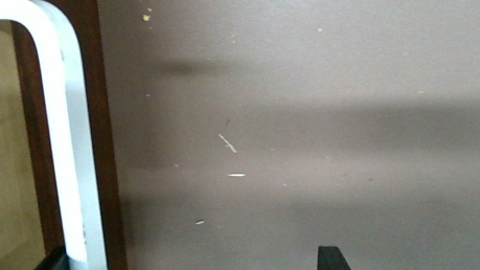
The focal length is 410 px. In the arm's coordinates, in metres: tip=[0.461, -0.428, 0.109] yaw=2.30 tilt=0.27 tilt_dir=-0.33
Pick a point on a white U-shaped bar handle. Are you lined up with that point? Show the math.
White U-shaped bar handle: pixel (50, 29)
Where the gripper would land: (250, 157)
Error right in the image ≈ -0.041 m
Error up in the image ≈ 0.091 m
Image right, in the arm's axes = (cos(yaw), sin(yaw)) = (cos(2.30), sin(2.30)) = (-0.666, 0.746)
Image up, in the arm's axes = (-sin(yaw), cos(yaw)) = (-0.746, -0.666)
Move = error right × image right + error up × image up = -0.041 × (-0.666, 0.746) + 0.091 × (-0.746, -0.666) = (-0.041, -0.091) m
Goal = tip + move = (0.461, -0.428) + (-0.041, -0.091) = (0.420, -0.519) m
Distance to move = √((-0.041)² + (-0.091)²) = 0.100 m
Lined up (within 0.02 m)? 0.100 ≥ 0.02, so no
